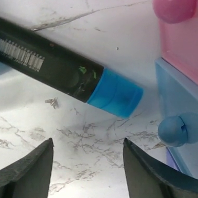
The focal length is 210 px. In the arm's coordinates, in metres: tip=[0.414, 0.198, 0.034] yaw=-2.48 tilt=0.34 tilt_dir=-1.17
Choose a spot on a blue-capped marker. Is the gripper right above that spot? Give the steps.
Blue-capped marker: pixel (54, 67)
Spot straight below the gripper: (85, 130)
Offset right in the picture: about -0.019 m
Offset up in the picture: about 0.057 m
Picture right, in the arm's axes = (cos(yaw), sin(yaw)) = (cos(-2.48), sin(-2.48)) = (-0.789, -0.614)
Picture up, in the arm's axes = (-sin(yaw), cos(yaw)) = (0.614, -0.789)
Move = offset right * picture right + offset up * picture up = -0.019 * (-0.789, -0.614) + 0.057 * (0.614, -0.789) = (0.050, -0.033) m
Target = tip + move = (0.414, 0.198) + (0.050, -0.033) = (0.464, 0.165) m
Length of the move = sqrt(0.050^2 + (-0.033)^2) = 0.060 m
Lined up (within 0.02 m)? 0.060 >= 0.02, so no
